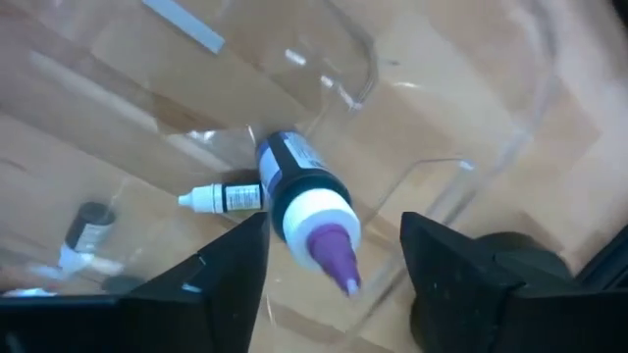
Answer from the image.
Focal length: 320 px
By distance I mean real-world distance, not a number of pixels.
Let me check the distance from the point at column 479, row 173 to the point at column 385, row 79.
11.1 cm
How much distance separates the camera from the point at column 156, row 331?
4.3 cm
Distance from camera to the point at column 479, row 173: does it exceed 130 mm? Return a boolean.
true
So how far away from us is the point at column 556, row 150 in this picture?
25.8 cm
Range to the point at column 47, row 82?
16.2 cm
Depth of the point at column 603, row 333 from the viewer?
4.1 cm
